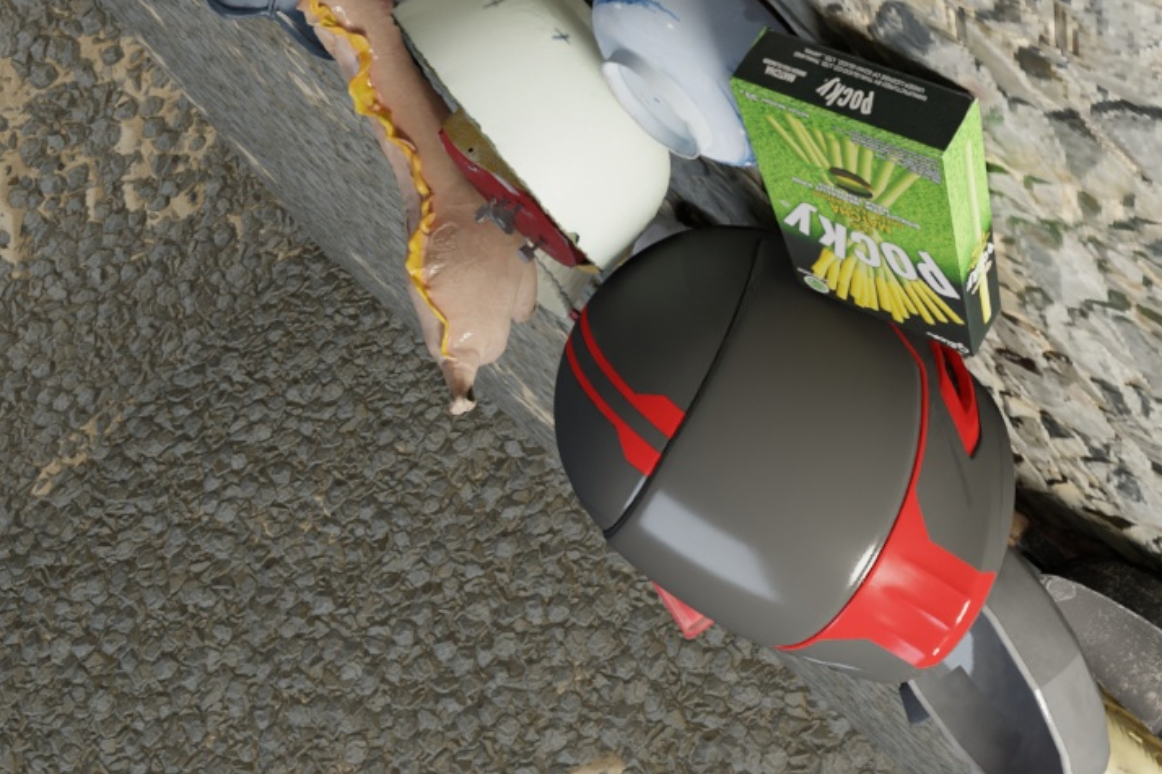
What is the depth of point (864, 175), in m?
0.540
